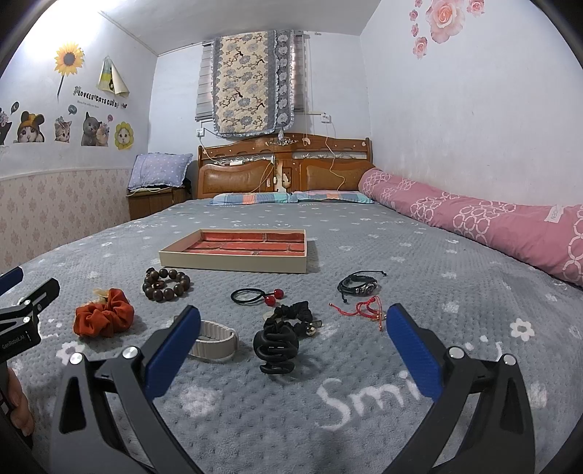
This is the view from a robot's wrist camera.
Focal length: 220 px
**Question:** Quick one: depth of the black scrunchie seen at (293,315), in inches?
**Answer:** The black scrunchie seen at (293,315) sits about 11.4 in away.

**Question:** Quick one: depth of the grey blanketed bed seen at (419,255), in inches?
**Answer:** The grey blanketed bed seen at (419,255) sits about 19.6 in away.

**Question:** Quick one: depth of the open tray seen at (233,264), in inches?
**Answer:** The open tray seen at (233,264) sits about 17.2 in away.

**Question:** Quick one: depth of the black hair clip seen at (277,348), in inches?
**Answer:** The black hair clip seen at (277,348) sits about 7.1 in away.

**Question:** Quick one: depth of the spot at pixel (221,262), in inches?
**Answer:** The spot at pixel (221,262) sits about 17.2 in away.

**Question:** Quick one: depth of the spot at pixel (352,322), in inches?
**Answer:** The spot at pixel (352,322) sits about 10.5 in away.

